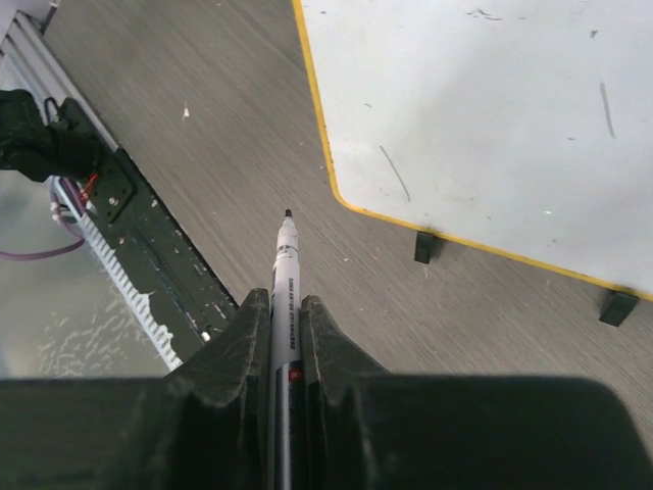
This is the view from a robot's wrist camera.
The actual distance between point column 19, row 230 and point column 448, row 53 is close to 69.7 centimeters.
Between point column 322, row 30 and point column 118, row 185, the one more in the foreground is point column 322, row 30.
The 3D distance between point column 322, row 30 and point column 26, row 48 comes to 63.6 centimeters.
